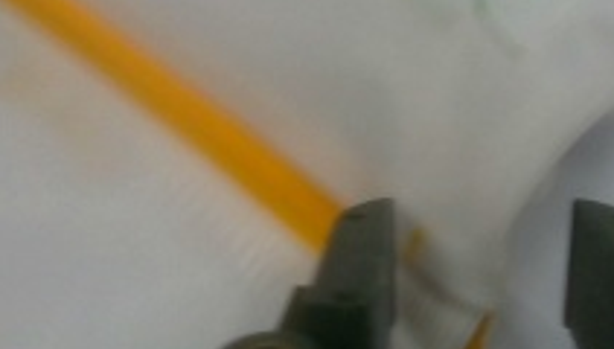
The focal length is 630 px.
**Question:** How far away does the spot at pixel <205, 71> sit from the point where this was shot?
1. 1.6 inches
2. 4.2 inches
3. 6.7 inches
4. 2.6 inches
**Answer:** 3. 6.7 inches

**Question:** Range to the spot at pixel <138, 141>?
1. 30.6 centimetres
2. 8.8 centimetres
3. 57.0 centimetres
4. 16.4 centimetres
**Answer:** 4. 16.4 centimetres

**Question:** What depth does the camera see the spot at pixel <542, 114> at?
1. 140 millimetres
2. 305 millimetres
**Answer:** 1. 140 millimetres

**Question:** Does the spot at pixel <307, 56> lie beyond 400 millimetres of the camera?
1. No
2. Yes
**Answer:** 1. No

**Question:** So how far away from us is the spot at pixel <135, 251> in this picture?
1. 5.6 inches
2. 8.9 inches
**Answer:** 1. 5.6 inches

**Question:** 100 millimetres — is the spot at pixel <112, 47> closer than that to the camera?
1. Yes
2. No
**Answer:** 2. No

